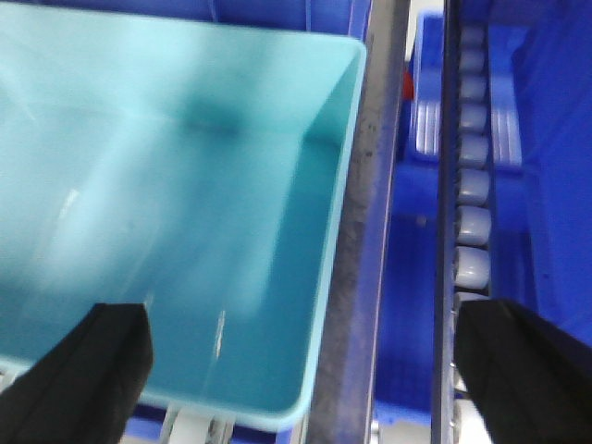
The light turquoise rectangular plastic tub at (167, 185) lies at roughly 36.4 centimetres from the camera.
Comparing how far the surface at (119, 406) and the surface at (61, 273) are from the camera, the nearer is the surface at (119, 406).
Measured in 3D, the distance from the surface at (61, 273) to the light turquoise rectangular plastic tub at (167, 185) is 9.8 centimetres.
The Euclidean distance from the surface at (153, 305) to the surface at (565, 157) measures 31.1 centimetres.
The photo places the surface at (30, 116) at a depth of 39.9 centimetres.
